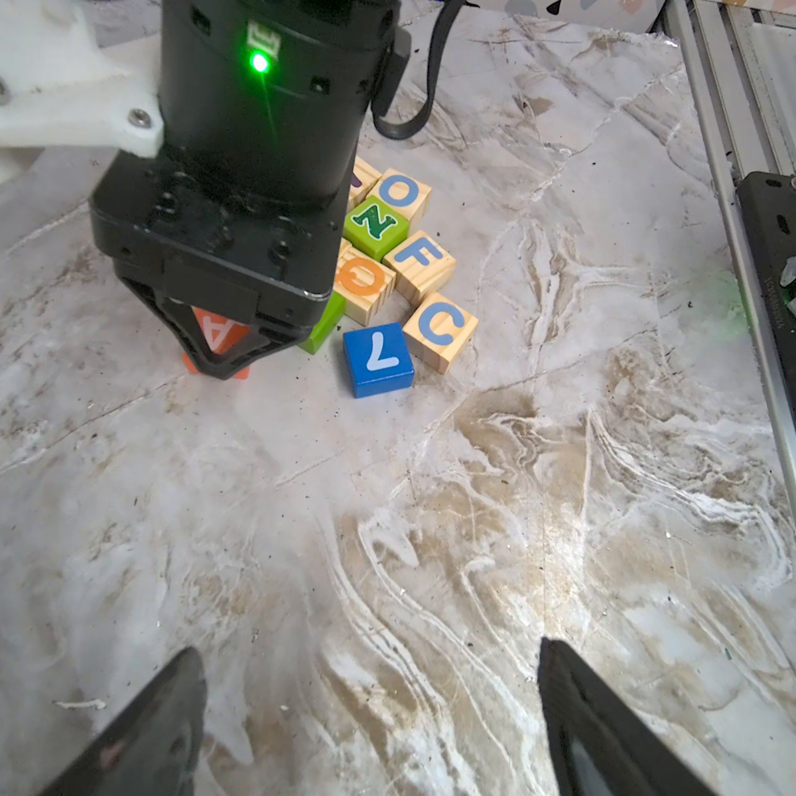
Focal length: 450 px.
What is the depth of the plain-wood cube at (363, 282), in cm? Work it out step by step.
Actual span ≈ 3.1 cm
Opposite edges: (345, 311), (377, 262)
Span in pixels = √((377 − 345)² + (311 − 262)²) = 59 px
Depth = focal length × actual span / span in pixels = 450 × 3.1 / 59 = 23.6 cm
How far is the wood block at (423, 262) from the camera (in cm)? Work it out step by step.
Actual span ≈ 3.3 cm
Opposite edges: (396, 286), (442, 248)
Span in pixels = √((442 − 396)² + (286 − 248)²) = 60 px
Depth = focal length × actual span / span in pixels = 450 × 3.3 / 60 = 24.8 cm
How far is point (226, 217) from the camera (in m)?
0.131
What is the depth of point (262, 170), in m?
0.126
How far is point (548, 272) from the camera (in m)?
0.268
